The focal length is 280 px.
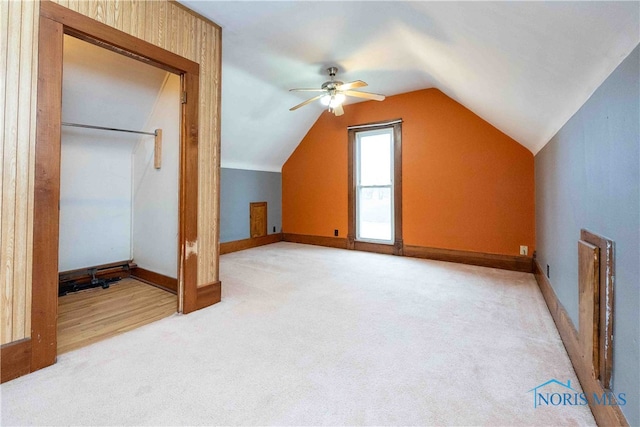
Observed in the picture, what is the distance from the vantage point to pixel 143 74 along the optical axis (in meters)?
2.76

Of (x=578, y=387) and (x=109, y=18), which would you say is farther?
(x=109, y=18)

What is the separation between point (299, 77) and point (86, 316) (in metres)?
3.37

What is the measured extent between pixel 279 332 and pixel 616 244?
5.91ft

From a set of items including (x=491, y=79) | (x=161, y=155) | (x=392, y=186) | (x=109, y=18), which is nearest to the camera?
(x=109, y=18)

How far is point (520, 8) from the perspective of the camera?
1264mm

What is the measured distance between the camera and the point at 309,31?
2.59m

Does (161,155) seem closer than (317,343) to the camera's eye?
No

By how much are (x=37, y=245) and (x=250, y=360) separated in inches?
52.2

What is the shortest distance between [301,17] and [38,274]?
259 cm

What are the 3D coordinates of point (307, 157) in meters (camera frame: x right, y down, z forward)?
(-0.25, -1.10, 5.44)

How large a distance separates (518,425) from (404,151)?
12.4 ft

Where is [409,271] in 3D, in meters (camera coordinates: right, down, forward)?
(1.14, 0.74, 3.54)

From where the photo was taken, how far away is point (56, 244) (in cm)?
159

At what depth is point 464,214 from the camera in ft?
12.9

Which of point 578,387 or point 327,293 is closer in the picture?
point 578,387

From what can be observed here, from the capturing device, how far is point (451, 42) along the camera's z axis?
211 centimetres

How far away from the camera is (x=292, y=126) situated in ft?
16.3

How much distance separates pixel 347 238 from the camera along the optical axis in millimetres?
4988

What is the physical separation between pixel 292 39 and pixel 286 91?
1.36m

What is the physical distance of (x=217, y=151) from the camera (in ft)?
8.03

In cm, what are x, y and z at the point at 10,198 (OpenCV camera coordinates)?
(-160, -8, 143)

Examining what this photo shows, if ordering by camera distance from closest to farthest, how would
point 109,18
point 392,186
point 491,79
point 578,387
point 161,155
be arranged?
point 578,387 < point 109,18 < point 491,79 < point 161,155 < point 392,186
